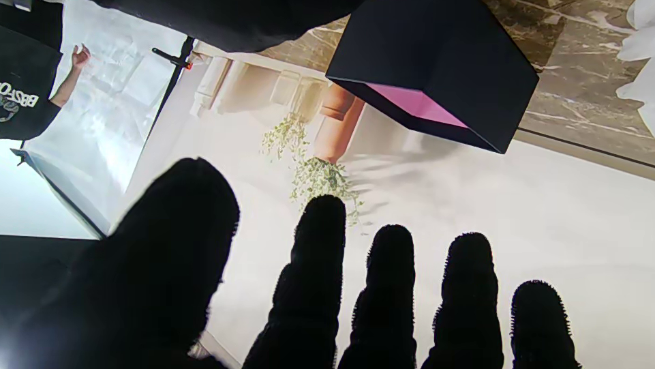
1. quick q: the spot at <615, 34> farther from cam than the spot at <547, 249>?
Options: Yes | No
No
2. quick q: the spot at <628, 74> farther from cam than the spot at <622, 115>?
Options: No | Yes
No
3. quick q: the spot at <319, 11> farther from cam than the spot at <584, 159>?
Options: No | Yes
No
